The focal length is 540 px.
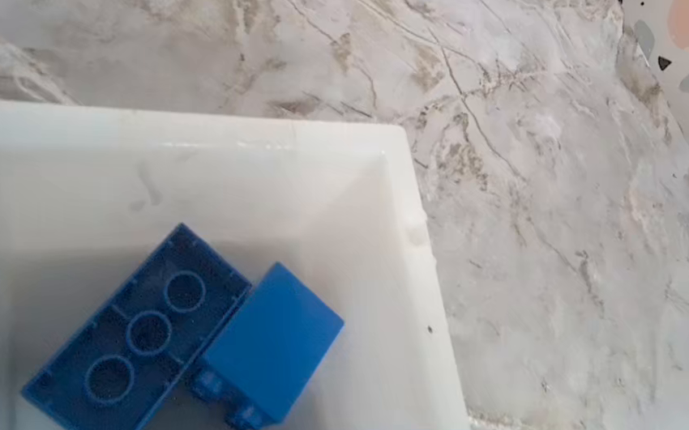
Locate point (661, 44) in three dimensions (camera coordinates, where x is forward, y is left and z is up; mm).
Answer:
(460, -287, 144)

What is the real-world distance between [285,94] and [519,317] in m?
0.15

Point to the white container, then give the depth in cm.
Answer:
[166, 118], 14.2 cm

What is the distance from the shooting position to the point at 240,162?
15.5 cm

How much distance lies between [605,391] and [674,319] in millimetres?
81

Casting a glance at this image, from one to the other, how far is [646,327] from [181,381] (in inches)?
10.15

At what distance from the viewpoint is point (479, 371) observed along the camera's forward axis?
0.815ft

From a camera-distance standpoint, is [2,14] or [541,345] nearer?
[2,14]

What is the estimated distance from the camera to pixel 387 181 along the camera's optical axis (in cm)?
16.6

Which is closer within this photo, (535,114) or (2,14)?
(2,14)

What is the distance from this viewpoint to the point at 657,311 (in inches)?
12.30

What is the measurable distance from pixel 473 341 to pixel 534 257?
6.3 centimetres

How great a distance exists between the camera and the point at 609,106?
360mm

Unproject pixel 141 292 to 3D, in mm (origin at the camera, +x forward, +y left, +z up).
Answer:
(181, 63, -23)

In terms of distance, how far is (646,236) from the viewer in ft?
1.09

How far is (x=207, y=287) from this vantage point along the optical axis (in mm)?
189

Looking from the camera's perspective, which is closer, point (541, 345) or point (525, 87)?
point (541, 345)

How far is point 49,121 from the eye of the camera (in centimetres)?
13.1
